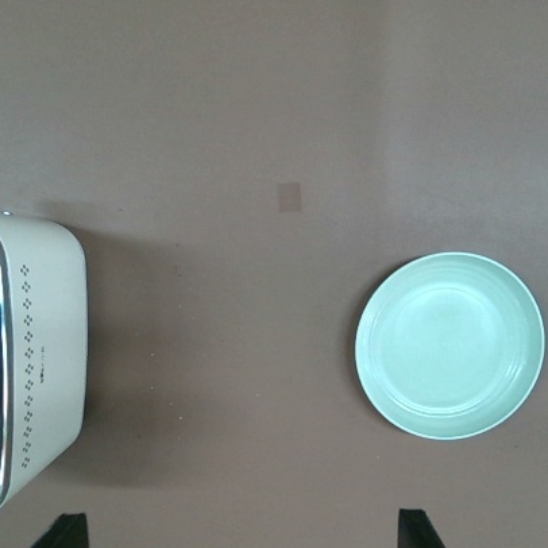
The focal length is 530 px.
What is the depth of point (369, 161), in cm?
54.1
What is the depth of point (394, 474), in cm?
58.5
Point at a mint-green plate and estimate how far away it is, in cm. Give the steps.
Pixel: (451, 334)
Endpoints: (355, 346), (543, 346)
Apparent size = 543 - 355 = 188 px
Actual size ~ 19.9 cm
Depth = focal length * actual size / apparent size = 530 * 19.9 / 188 = 56.1 cm
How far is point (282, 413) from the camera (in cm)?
57.5
